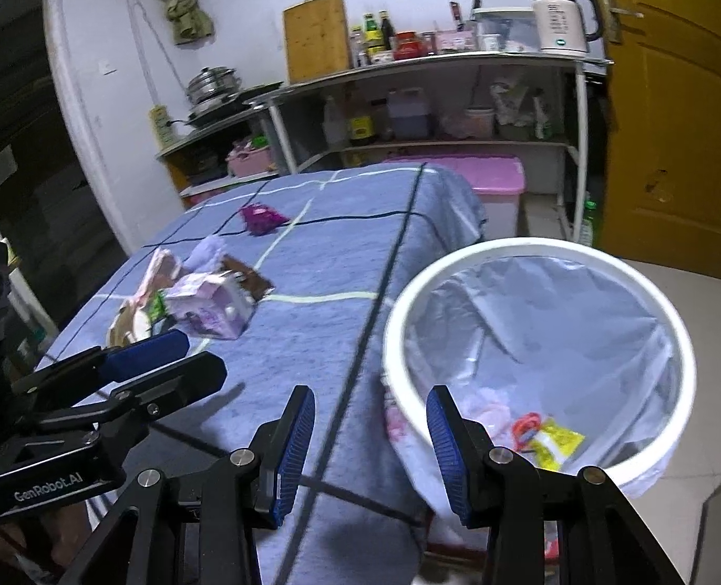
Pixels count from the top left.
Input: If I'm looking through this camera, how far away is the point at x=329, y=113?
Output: 1202 mm
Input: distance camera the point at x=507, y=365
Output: 332 mm
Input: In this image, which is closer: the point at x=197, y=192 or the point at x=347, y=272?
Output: The point at x=347, y=272
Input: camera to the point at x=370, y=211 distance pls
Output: 404 mm
